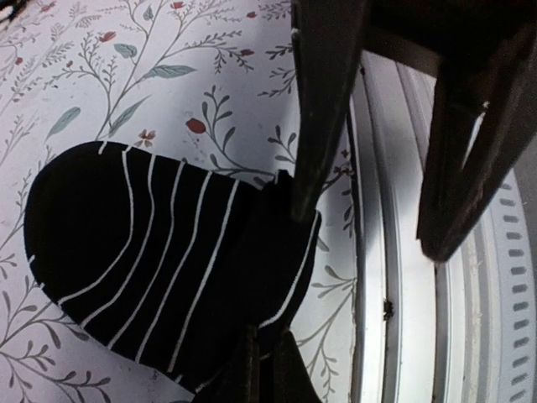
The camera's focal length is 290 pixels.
Relative to my fingertips, how far to the side is the black striped sock at (163,253)? left: 4.1 cm
Range to the black striped sock at (163,253)? ~10.5 cm
Operator here: in the gripper camera, should I jog up or down to aim at the black striped sock at (163,253)? up
